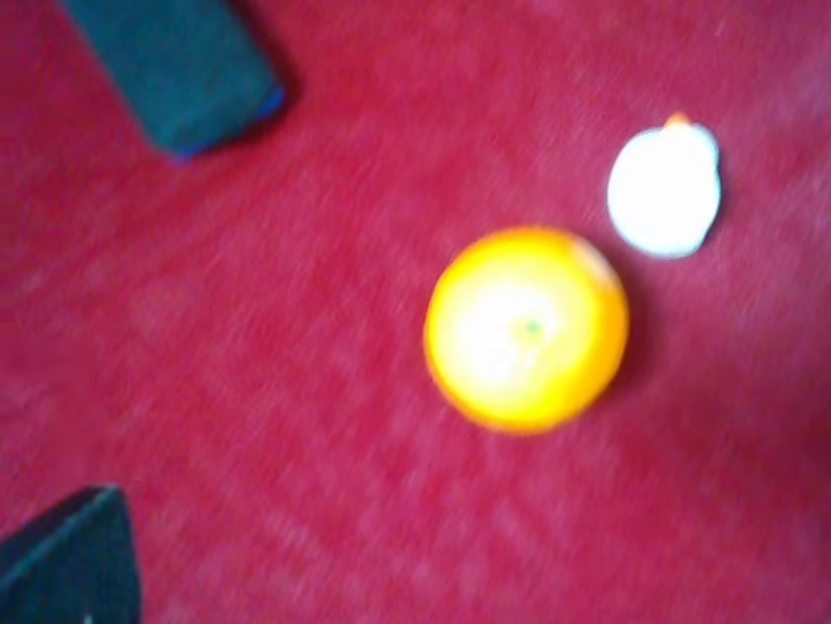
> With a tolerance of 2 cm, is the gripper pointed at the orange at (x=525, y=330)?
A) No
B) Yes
A
